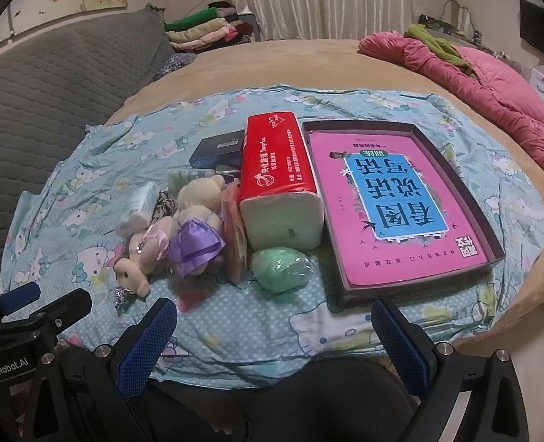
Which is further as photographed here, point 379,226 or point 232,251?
point 379,226

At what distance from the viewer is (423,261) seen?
0.737 feet

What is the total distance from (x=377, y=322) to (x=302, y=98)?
1.901ft

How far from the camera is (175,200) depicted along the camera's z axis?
31.5 centimetres

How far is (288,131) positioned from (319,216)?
0.119 m

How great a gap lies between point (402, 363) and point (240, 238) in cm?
17.4

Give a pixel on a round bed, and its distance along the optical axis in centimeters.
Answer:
[318, 59], 84.4 centimeters

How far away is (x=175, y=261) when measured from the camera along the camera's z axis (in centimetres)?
20.9

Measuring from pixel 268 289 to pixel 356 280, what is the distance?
0.290 feet

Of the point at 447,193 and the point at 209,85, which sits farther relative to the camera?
the point at 209,85

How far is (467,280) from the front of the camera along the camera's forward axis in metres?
0.200

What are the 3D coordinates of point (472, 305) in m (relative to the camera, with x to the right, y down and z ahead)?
(0.234, 0.095, 0.185)

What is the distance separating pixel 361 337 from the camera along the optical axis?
0.193 metres

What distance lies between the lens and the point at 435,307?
19.1 cm

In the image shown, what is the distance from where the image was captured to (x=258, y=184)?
0.703 feet

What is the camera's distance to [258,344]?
20.6 cm

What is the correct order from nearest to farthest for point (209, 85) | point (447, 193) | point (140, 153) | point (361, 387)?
1. point (361, 387)
2. point (447, 193)
3. point (140, 153)
4. point (209, 85)

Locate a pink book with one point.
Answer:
[395,204]

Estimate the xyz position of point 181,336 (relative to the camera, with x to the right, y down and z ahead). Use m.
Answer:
(-0.096, 0.120, 0.212)
